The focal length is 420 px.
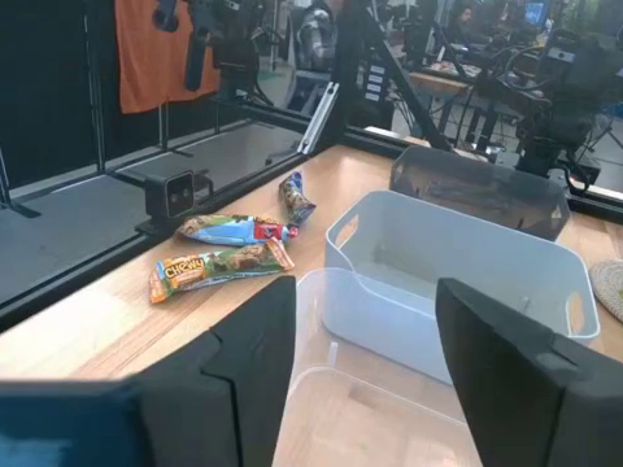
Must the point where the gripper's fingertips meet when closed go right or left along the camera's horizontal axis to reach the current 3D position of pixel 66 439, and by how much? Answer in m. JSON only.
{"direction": "left", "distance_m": 0.035}

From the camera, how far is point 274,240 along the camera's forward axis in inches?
16.46

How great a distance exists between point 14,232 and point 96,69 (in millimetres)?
877

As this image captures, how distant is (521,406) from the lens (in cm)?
6.6

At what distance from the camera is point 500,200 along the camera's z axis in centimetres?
54.7

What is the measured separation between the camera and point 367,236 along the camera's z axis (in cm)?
41.6

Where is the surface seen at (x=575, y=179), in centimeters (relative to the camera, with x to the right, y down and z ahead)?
(45.1, -9.2, 69.4)

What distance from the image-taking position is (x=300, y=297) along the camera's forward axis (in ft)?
0.958

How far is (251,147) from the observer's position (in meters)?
2.935

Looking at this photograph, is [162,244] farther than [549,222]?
No

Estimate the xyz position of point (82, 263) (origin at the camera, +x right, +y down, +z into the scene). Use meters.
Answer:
(-0.197, 0.026, 0.367)

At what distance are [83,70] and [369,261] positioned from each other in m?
2.124

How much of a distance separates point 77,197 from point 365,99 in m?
1.831

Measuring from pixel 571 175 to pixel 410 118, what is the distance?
0.952 ft

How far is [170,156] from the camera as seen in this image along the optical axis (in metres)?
2.581

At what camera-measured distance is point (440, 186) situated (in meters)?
0.569

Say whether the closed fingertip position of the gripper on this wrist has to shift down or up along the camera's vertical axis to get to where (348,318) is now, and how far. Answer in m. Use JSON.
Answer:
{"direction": "down", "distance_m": 0.046}

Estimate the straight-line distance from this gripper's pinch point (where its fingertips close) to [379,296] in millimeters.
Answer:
192

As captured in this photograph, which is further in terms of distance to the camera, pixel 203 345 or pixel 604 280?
pixel 604 280

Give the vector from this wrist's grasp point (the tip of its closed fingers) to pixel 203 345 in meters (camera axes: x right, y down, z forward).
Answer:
(-0.032, 0.000, -0.039)

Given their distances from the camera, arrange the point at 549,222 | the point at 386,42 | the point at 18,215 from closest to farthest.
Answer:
the point at 549,222 → the point at 386,42 → the point at 18,215

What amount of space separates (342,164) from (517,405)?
0.654 m

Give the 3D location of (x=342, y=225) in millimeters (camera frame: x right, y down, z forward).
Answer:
(26, -7, 349)

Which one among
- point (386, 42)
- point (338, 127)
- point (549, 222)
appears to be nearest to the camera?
point (549, 222)

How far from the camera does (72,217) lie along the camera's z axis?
1.940 m

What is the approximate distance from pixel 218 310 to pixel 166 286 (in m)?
0.047

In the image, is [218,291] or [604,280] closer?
[218,291]
